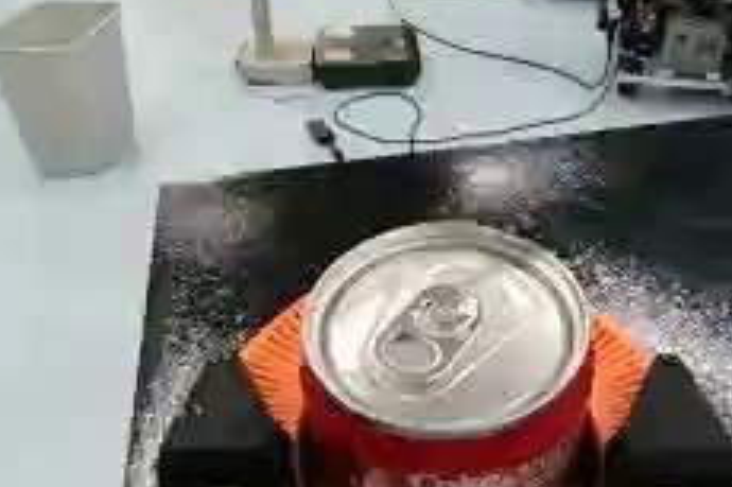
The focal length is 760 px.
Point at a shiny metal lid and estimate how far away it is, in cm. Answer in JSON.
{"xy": [431, 323], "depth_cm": 14.8}
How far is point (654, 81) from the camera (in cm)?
242.9
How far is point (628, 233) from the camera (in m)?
0.441
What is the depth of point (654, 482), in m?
0.138
